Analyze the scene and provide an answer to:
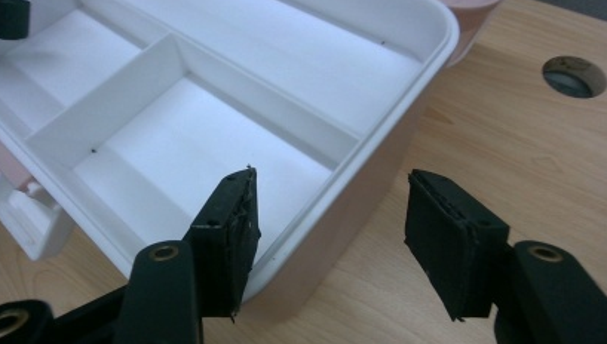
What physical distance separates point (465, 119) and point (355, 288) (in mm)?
163

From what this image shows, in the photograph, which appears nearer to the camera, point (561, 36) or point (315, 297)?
point (315, 297)

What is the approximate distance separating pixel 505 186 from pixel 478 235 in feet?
0.65

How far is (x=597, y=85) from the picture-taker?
0.27 meters

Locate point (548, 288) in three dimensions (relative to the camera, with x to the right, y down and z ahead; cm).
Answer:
(4.2, 2.0, 5.4)

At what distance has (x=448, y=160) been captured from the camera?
9.63 inches

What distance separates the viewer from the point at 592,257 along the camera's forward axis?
20.3 cm

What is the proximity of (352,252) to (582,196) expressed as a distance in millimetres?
167

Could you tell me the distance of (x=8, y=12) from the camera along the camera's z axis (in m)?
0.17

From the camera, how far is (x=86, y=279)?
0.734ft

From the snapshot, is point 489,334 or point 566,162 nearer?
point 489,334

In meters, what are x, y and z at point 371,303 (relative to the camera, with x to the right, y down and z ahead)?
(0.043, 0.082, 0.201)

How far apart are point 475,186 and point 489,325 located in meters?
0.09

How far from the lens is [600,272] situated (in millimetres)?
199

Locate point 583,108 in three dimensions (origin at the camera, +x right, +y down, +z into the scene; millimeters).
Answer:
(226, -51, 257)

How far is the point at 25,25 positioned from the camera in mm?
182

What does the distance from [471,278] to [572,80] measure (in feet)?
1.01

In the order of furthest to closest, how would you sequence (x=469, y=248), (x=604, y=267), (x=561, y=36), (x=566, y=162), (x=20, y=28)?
(x=561, y=36), (x=566, y=162), (x=604, y=267), (x=20, y=28), (x=469, y=248)

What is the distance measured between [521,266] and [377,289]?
15.6 cm

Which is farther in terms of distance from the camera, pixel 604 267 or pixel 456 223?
pixel 604 267

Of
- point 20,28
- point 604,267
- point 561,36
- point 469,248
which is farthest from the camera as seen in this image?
point 561,36

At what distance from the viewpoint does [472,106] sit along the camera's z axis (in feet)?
0.88

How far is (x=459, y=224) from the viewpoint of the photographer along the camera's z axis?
71 millimetres
